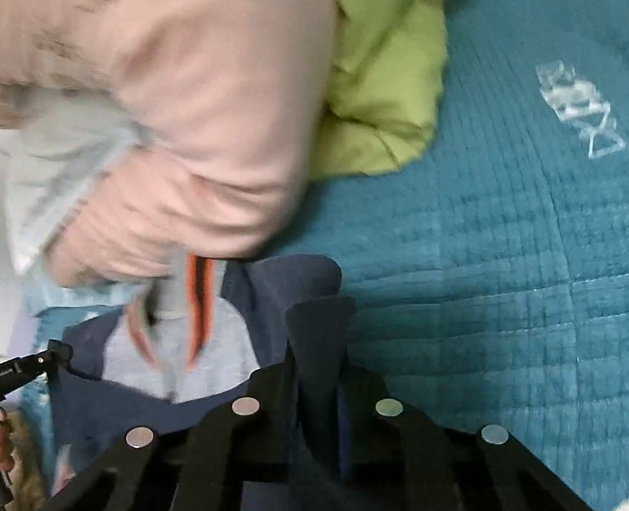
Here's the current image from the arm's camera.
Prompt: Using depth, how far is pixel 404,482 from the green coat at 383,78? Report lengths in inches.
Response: About 8.7 inches.

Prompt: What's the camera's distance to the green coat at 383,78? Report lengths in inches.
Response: Its depth is about 8.0 inches.

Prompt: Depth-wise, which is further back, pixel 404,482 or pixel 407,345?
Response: Farther: pixel 407,345

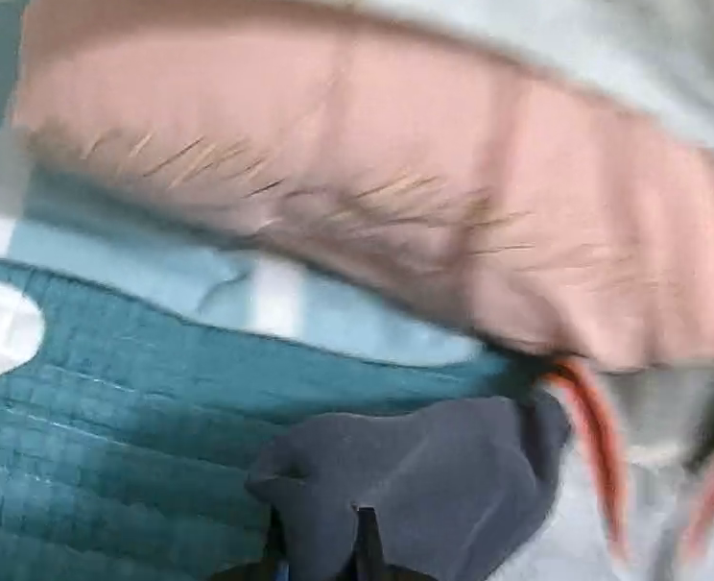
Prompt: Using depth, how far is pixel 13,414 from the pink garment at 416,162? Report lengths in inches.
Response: About 5.4 inches.

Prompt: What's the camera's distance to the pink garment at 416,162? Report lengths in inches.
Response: Its depth is about 5.8 inches.

